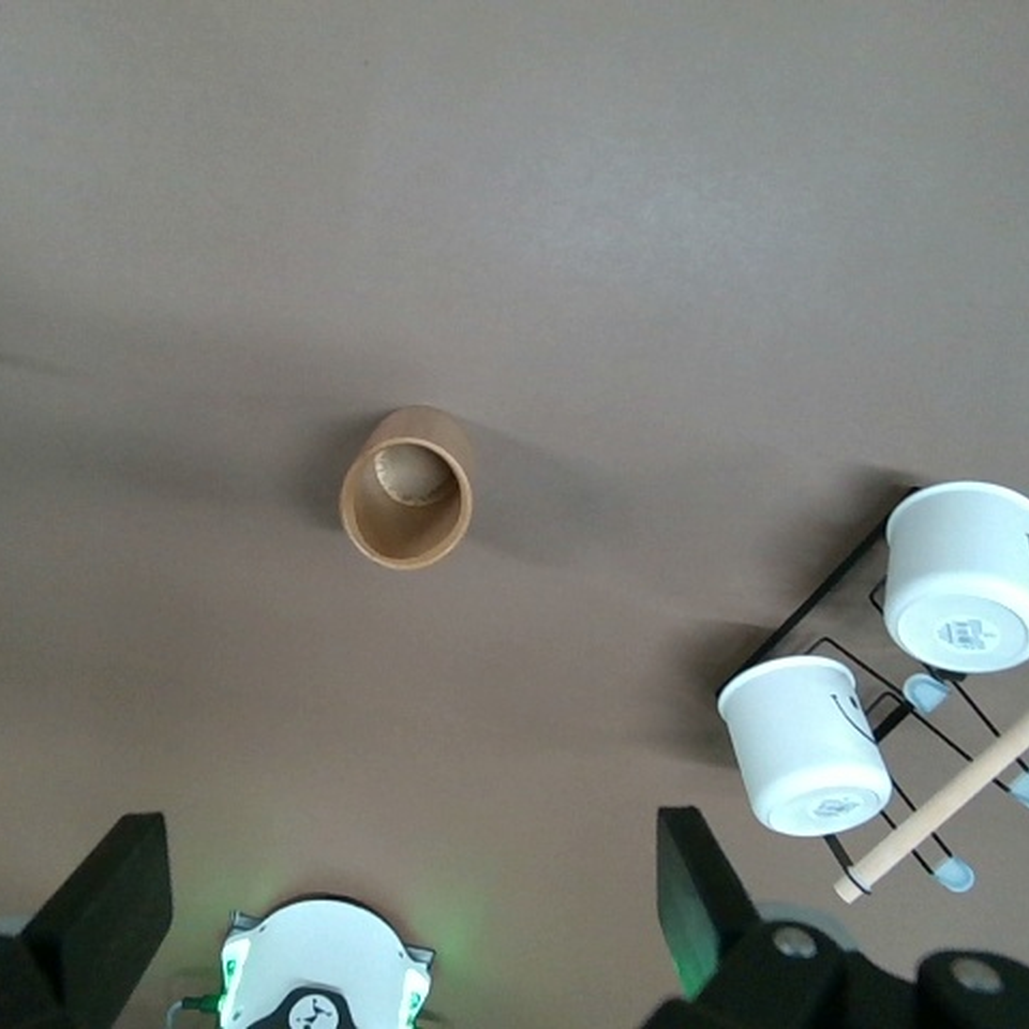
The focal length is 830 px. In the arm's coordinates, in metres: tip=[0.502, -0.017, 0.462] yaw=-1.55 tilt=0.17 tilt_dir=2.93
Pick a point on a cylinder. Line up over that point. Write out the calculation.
Cylinder: at (408, 483)
Where the gripper would land: (474, 425)
Offset right in the image ~ -0.047 m
Offset up in the image ~ -0.035 m
Image right, in the arm's axes = (cos(yaw), sin(yaw)) = (cos(-1.55), sin(-1.55)) = (0.021, -1.000)
Image up, in the arm's axes = (-sin(yaw), cos(yaw)) = (1.000, 0.021)
Move = offset right * image right + offset up * image up = -0.047 * (0.021, -1.000) + (-0.035) * (1.000, 0.021) = (-0.036, 0.046) m
New position = tip + move = (0.502, -0.017) + (-0.036, 0.046) = (0.466, 0.029) m
Length of the move = sqrt((-0.036)**2 + 0.046**2) = 0.058 m
Lined up before moving (within 0.02 m)? 0.058 >= 0.02, so no
